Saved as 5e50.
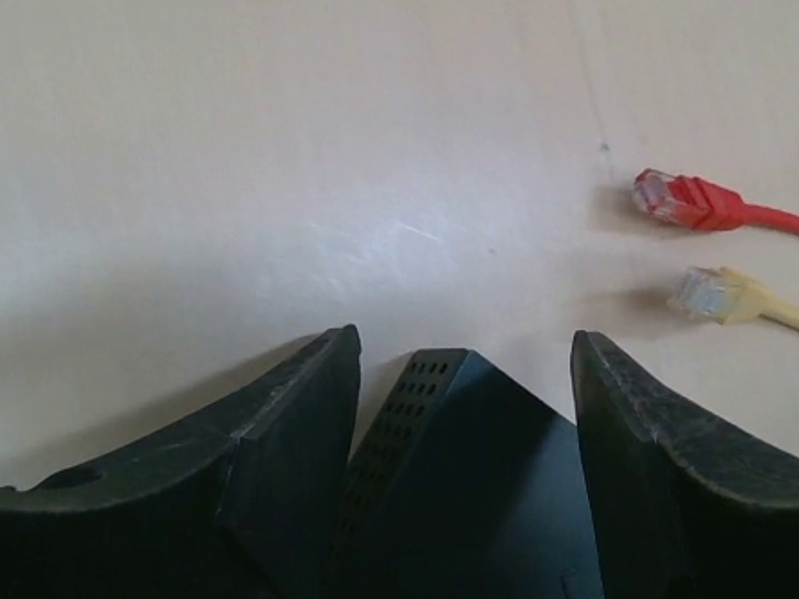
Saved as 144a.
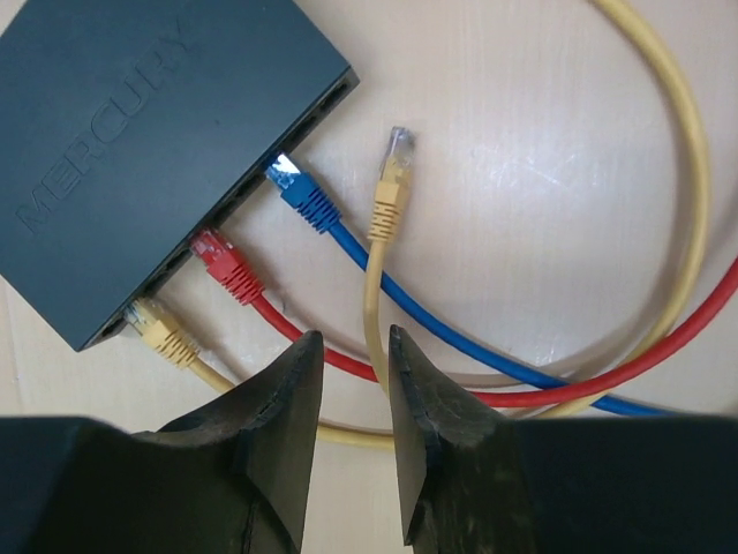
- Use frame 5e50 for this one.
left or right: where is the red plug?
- right
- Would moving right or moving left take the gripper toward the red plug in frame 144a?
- left
